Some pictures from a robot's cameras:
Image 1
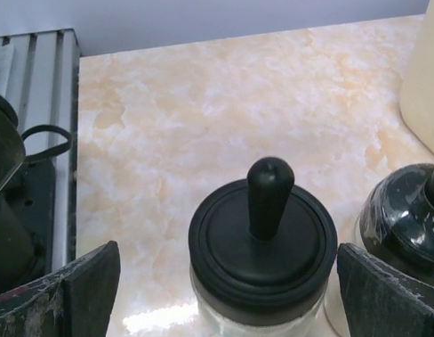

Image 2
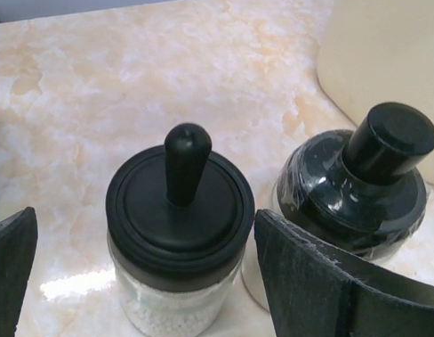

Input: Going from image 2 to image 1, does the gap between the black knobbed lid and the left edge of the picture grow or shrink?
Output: Grow
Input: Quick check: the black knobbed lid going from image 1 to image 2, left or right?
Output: Left
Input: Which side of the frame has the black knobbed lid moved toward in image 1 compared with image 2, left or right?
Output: Right
